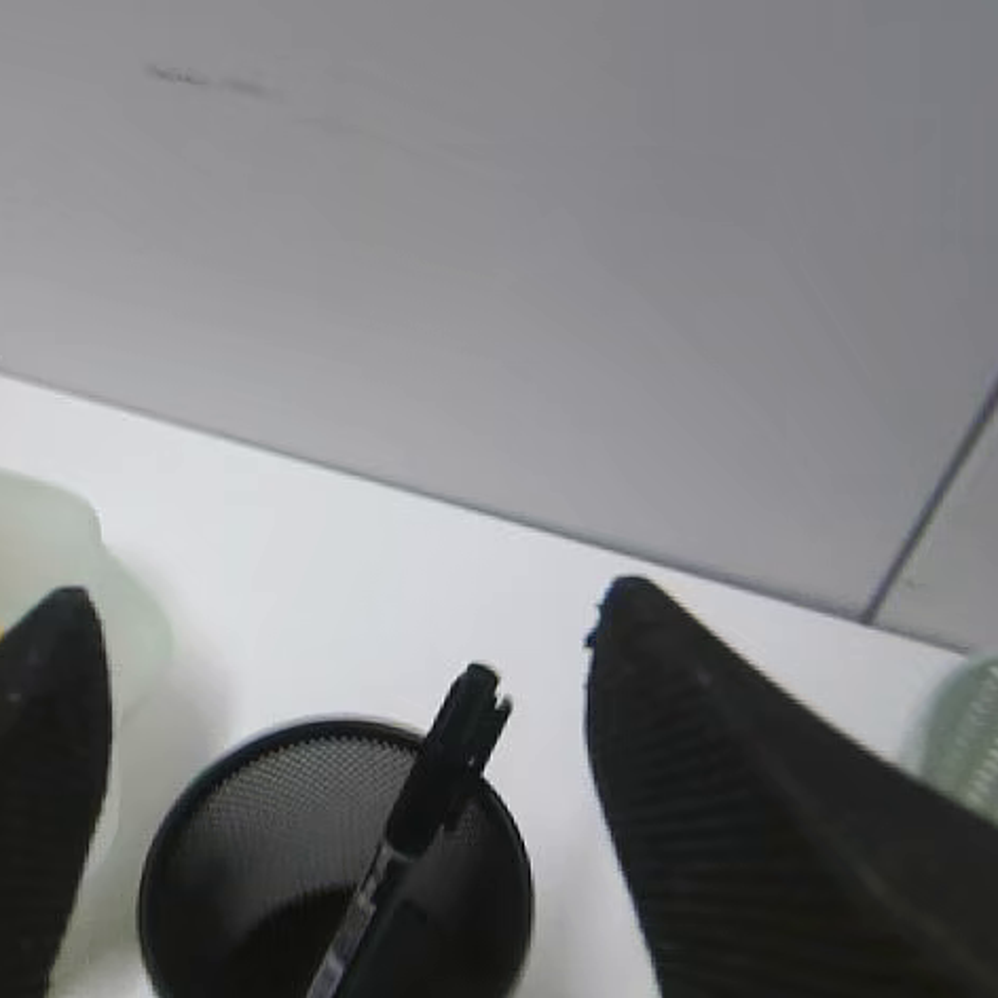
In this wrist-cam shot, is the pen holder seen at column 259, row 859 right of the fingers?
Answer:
no
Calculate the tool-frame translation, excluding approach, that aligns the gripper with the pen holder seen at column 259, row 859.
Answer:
left by 2 centimeters, down by 11 centimeters
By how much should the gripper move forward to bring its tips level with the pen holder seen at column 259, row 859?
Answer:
8 centimeters
